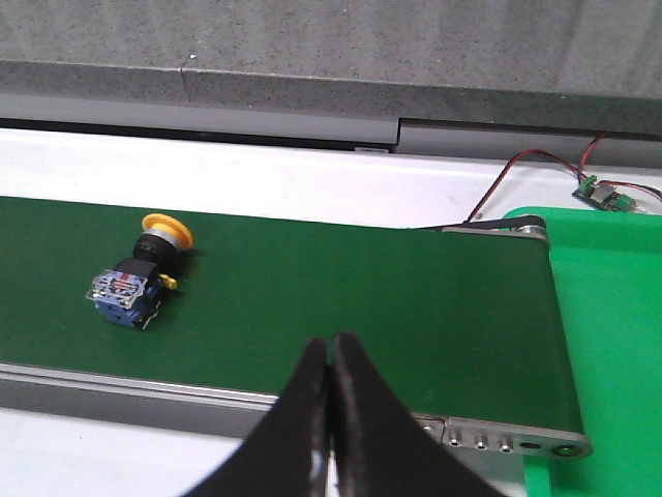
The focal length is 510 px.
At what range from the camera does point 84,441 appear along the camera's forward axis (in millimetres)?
352

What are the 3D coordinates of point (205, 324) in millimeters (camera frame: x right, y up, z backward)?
(-81, -58, -338)

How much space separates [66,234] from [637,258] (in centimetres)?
48.0

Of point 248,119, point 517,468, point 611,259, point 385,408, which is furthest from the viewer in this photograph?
point 248,119

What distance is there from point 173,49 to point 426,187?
30.9 centimetres

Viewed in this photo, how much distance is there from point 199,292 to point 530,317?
0.736 ft

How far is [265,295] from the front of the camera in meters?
0.354

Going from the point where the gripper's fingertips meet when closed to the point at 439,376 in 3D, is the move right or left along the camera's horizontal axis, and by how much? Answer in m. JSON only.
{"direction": "right", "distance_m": 0.064}

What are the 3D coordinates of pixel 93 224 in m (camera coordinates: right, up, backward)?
(-0.185, 0.010, -0.405)

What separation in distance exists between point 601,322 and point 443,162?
0.230 m

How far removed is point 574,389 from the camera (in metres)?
0.304

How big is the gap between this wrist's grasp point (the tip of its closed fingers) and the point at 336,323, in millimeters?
222

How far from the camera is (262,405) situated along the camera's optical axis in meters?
0.305

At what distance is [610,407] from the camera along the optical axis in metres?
0.357

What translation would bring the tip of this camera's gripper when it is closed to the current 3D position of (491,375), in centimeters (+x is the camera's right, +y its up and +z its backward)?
(9.6, -5.1, -19.1)

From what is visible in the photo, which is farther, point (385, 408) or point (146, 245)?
point (146, 245)

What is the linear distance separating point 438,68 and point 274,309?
31.2cm

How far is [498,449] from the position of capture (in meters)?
0.288

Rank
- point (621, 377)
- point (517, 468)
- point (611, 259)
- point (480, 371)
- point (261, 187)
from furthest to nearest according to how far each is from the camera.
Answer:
point (261, 187), point (611, 259), point (621, 377), point (517, 468), point (480, 371)

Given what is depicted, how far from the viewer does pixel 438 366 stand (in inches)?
12.31

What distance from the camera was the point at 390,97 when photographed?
1.663 ft

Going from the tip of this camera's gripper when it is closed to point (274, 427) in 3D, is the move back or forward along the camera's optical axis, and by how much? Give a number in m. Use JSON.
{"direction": "back", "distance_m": 0.041}

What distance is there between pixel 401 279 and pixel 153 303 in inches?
6.74

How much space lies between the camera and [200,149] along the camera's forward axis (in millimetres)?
579

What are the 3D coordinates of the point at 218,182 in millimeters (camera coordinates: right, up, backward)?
(-115, 57, -540)

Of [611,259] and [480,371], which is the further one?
[611,259]

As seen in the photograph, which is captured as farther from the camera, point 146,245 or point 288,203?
point 288,203
